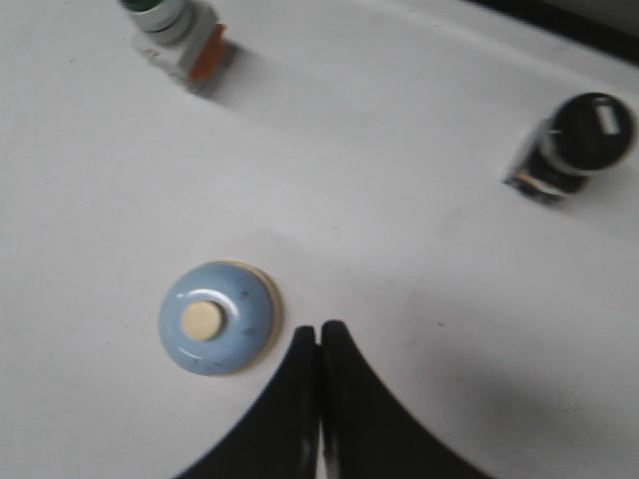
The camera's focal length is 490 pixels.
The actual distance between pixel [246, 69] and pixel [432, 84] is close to 11.1 cm.
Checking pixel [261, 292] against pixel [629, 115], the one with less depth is pixel [629, 115].
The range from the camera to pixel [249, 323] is 24.6 cm.
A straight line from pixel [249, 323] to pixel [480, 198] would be 14.5 cm long.
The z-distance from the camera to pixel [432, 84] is 28.7 cm.
